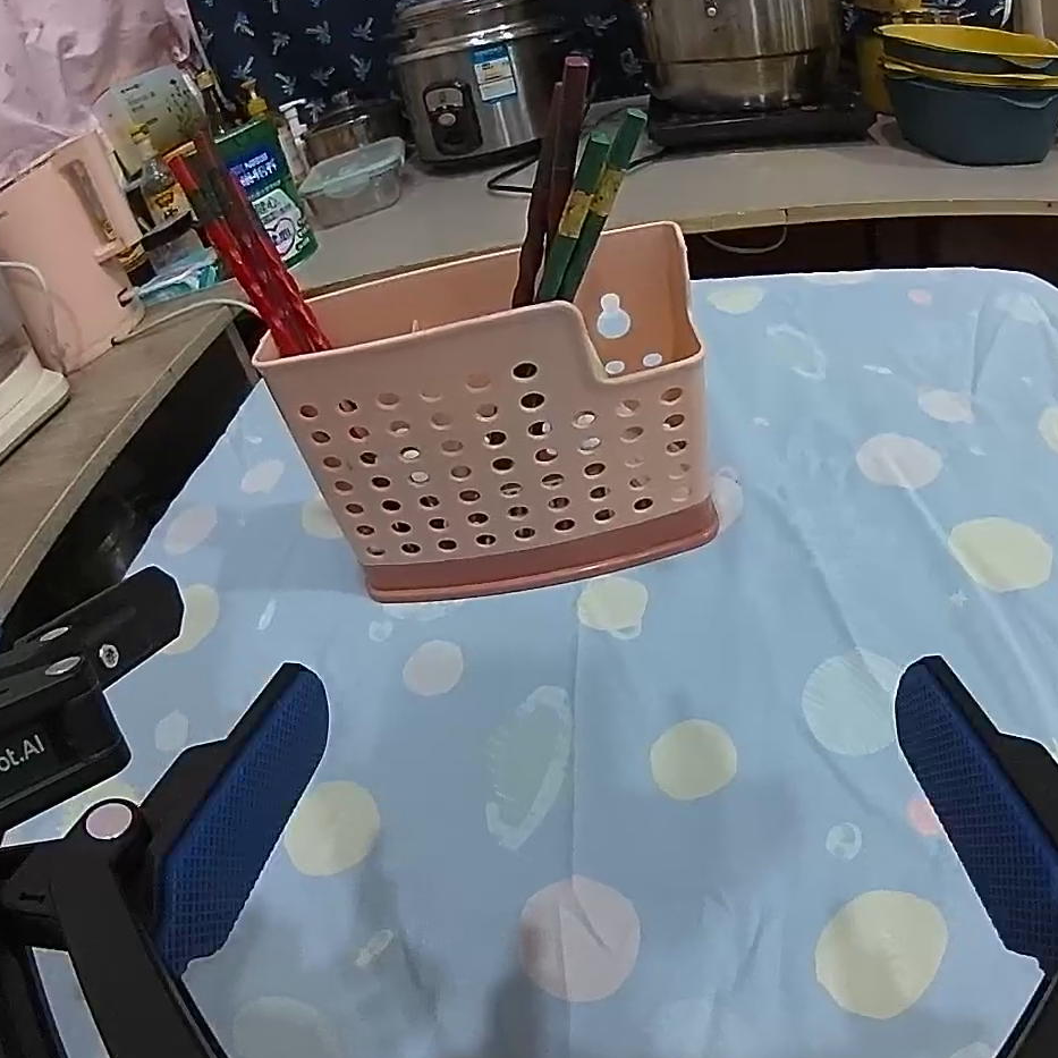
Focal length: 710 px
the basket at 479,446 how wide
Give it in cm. 17.8 cm
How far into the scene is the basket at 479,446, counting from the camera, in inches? 11.5 in
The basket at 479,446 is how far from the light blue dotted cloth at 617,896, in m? 0.188 m
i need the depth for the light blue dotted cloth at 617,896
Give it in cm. 22.2 cm
